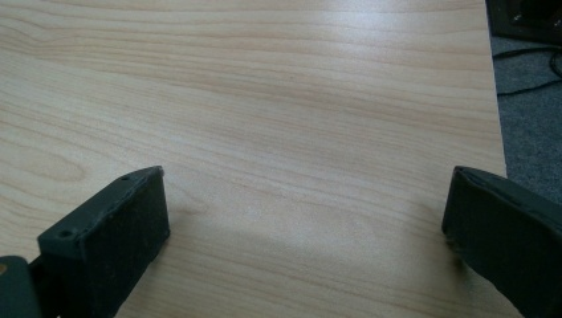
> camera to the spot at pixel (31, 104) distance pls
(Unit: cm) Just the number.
12.4
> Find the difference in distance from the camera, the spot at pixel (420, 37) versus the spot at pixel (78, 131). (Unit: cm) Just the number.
2.1
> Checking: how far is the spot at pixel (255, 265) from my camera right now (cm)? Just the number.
9.3
